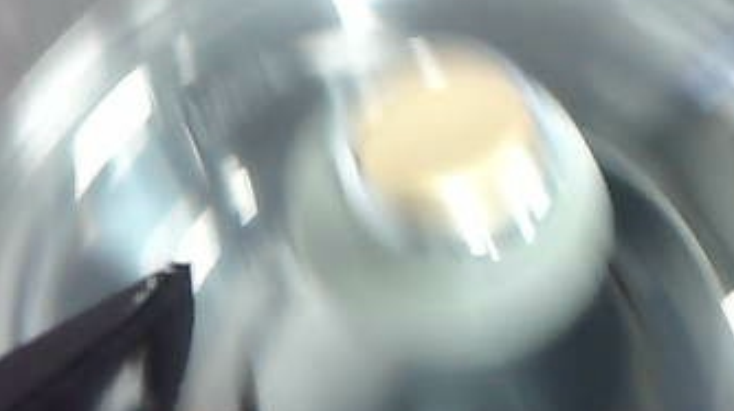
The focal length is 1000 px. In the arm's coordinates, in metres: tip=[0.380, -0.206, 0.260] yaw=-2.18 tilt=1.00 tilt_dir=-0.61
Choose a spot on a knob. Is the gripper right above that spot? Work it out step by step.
Knob: at (445, 165)
Going straight down, the gripper lands: below the picture
Error right in the picture ≈ -0.012 m
Error up in the picture ≈ 0.054 m
Picture right, in the arm's axes = (cos(yaw), sin(yaw)) = (cos(-2.18), sin(-2.18)) = (-0.572, -0.820)
Picture up, in the arm's axes = (-sin(yaw), cos(yaw)) = (0.820, -0.572)
Move = error right × picture right + error up × picture up = -0.012 × (-0.572, -0.820) + 0.054 × (0.820, -0.572) = (0.051, -0.021) m
Goal = tip + move = (0.380, -0.206) + (0.051, -0.021) = (0.431, -0.227) m
Length of the move = √(0.051² + (-0.021)²) = 0.055 m
Lined up (within 0.02 m)? 0.055 ≥ 0.02, so no
